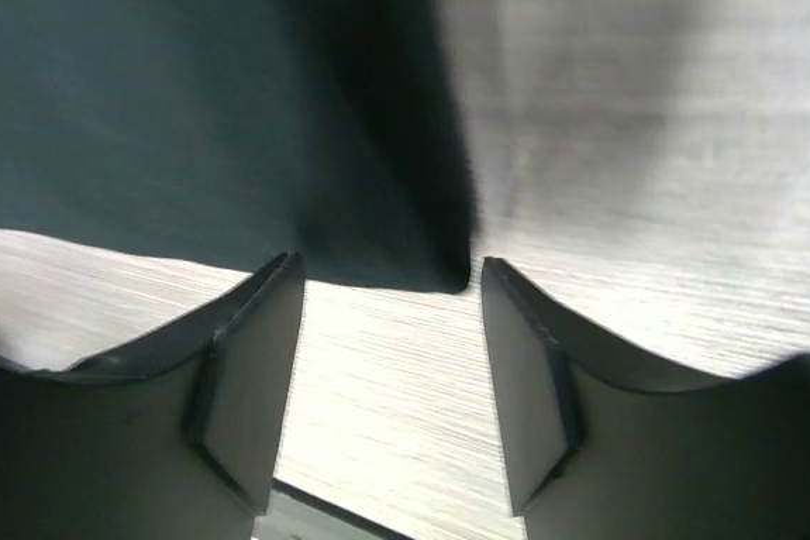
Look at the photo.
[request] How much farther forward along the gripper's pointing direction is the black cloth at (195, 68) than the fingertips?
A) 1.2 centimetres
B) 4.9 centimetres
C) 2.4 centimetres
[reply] B)
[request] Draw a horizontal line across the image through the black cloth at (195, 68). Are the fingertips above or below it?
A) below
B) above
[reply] A)
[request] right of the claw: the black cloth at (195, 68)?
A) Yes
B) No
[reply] B)
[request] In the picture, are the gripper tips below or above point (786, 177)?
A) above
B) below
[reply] B)
